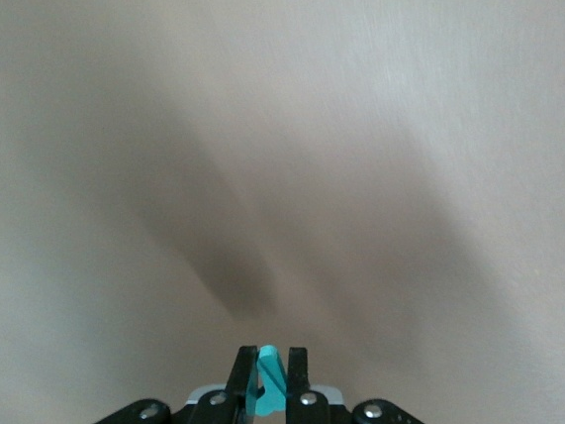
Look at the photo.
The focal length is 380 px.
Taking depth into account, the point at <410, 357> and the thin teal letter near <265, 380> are 3.1 inches apart.
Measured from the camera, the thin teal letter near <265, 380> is 5.5 inches away.
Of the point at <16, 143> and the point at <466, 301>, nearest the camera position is the point at <466, 301>.
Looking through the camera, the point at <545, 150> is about 5.9 inches away.
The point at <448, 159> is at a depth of 6.3 inches.
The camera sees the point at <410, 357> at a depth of 7.1 inches.
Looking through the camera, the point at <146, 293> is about 8.0 inches away.
